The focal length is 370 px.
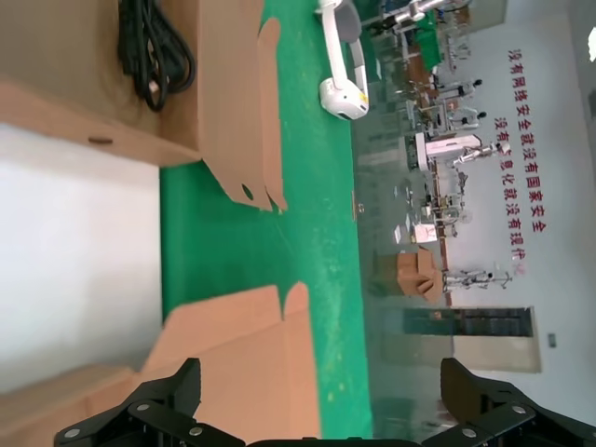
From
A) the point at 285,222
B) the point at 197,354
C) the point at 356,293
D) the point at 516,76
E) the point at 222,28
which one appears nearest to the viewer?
the point at 197,354

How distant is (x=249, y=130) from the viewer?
1.659ft

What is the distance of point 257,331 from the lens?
1.212 feet

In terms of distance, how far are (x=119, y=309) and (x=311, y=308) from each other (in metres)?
0.364

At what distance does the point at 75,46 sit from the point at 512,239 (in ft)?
20.605

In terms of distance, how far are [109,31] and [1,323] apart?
0.269 meters

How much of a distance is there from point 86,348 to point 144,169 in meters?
0.174

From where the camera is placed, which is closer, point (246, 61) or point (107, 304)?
point (107, 304)

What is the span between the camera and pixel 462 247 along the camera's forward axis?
5.959 metres

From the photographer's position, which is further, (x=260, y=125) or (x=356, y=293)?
(x=356, y=293)

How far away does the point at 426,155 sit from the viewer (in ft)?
19.885

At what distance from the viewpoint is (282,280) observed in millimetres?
564

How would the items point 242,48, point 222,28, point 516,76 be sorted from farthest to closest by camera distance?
point 516,76
point 242,48
point 222,28

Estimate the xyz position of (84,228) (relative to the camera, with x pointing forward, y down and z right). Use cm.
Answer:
(30.4, 0.3, -18.1)

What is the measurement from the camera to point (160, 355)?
282 mm

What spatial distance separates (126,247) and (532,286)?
641.0 cm

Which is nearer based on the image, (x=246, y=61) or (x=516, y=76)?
(x=246, y=61)

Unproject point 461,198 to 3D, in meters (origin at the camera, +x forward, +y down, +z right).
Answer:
(5.883, -0.423, 2.616)

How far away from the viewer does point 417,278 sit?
13.529 ft

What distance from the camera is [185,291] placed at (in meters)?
0.387

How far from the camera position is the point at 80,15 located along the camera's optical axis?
31.7cm

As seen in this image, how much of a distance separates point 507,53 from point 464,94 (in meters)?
0.780

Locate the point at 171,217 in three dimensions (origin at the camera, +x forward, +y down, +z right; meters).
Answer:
(0.384, -0.008, -0.135)
